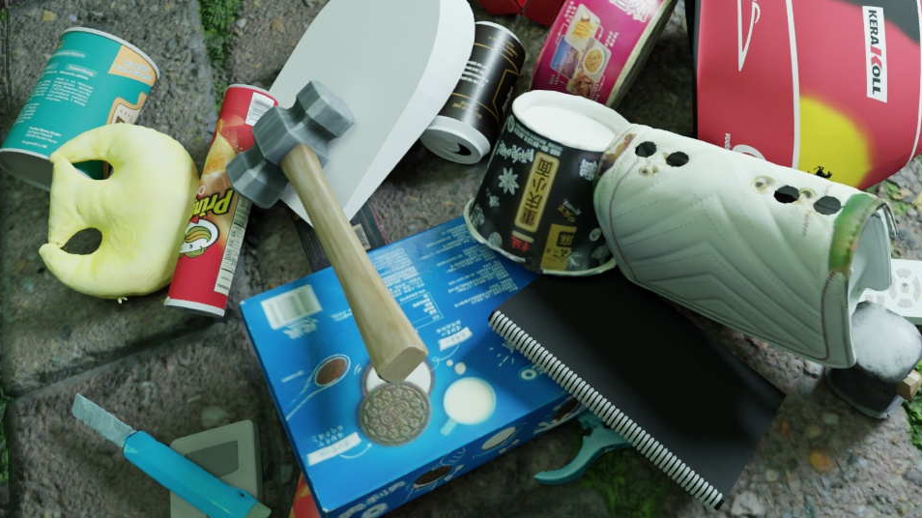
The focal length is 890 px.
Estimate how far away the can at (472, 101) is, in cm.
86.2
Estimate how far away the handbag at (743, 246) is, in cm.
63.9
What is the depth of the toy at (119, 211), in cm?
83.8
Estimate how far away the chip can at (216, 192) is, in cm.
83.3
